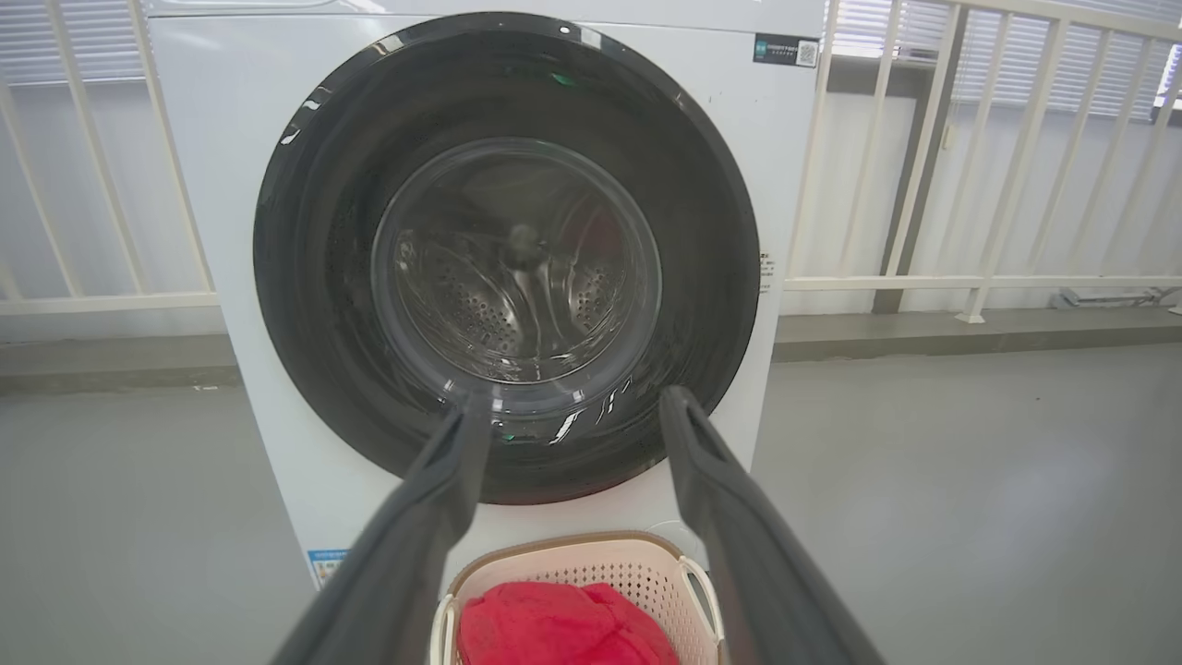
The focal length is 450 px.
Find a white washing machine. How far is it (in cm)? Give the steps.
Position in the image: (494, 172)
Opposite edges: (217, 289), (779, 289)
Apparent span = 779 - 217 = 562 px
Actual span: about 57.5 cm
Depth = focal length * actual span / apparent span = 450 * 57.5 / 562 = 46.0 cm
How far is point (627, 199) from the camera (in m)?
0.463
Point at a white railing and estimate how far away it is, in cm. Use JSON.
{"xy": [974, 275], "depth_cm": 148.9}
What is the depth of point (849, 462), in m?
0.982
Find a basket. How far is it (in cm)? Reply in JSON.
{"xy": [630, 560], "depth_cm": 59.3}
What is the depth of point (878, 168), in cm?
136.5
